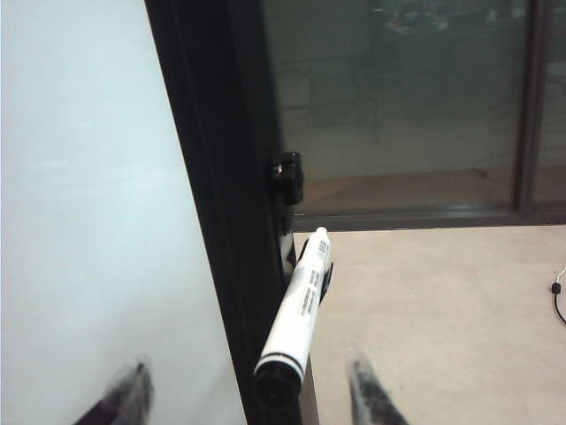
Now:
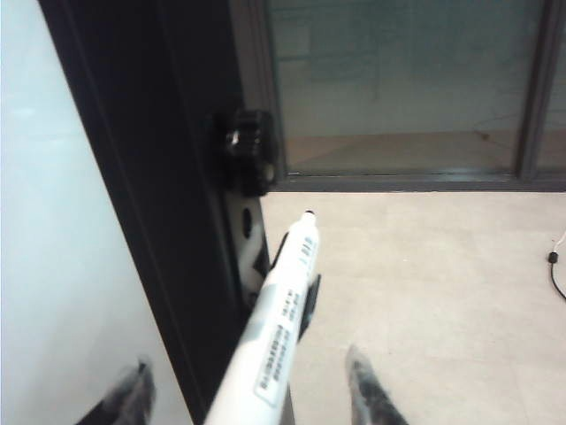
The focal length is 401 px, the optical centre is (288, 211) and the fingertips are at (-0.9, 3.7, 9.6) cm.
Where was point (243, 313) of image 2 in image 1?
[284, 285]
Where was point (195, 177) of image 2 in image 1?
[257, 193]
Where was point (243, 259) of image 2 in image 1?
[282, 250]
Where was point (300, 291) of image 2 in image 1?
[319, 272]
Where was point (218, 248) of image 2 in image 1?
[269, 239]
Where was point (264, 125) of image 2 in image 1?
[296, 160]
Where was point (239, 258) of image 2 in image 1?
[281, 247]
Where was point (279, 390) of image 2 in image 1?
[311, 320]
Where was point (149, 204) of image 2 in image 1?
[228, 211]
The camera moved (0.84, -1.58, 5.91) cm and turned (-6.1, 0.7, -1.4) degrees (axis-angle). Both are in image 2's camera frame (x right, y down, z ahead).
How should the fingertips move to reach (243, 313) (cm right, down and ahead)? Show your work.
Match in image 1: (284, 285)
Lens distortion: small
Without the rotation = (284, 285) rotated by (6.1, -0.7, 1.4) degrees = (278, 241)
Parallax in y = 241 − 313 = -72 px
Pixels from centre = 241 − 211 = 30 px
Depth = (focal length × move down − pixels from centre × move ahead) ÷ parallax = (401 × (-1.58) − 30 × 5.91) ÷ (-72) = (-633.58 − 177.3) ÷ (-72) = -810.88 ÷ (-72) = 11.3 cm
Right of the camera = (x − centre x) × depth ÷ focal length = (243 − 288) × 11.3 ÷ 401 = -1.3 cm
Down from the camera = (y − centre y) × depth ÷ focal length = (313 − 211) × 11.3 ÷ 401 = 2.9 cm
From the fingertips = (right, down, depth) − fingertips = (-1.3, 2.9, 11.3) − (-0.9, 3.7, 9.6) = (-0.4, -0.8, 1.7) cm
If I closed now, would that point be between the fingertips? no
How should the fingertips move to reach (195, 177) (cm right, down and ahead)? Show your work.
Match in image 1: (257, 193)
Lens distortion: small
Without the rotation = (257, 193) rotated by (6.1, -0.7, 1.4) degrees = (253, 149)
Parallax in x = 253 − 195 = 58 px
Pixels from centre = 253 − 288 = -35 px
Depth = (focal length × move right − pixels from centre × move ahead) ÷ parallax = (401 × 0.84 − (-35) × 5.91) ÷ 58 = (336.84 − (-206.85)) ÷ 58 = 543.69 ÷ 58 = 9.4 cm
Right of the camera = (x − centre x) × depth ÷ focal length = (195 − 288) × 9.4 ÷ 401 = -2.2 cm
Down from the camera = (y − centre y) × depth ÷ focal length = (177 − 211) × 9.4 ÷ 401 = -0.8 cm
From the fingertips = (right, down, depth) − fingertips = (-2.2, -0.8, 9.4) − (-0.9, 3.7, 9.6) = (-1.3, -4.5, -0.2) cm
If I closed now, would that point be between the fingertips? no
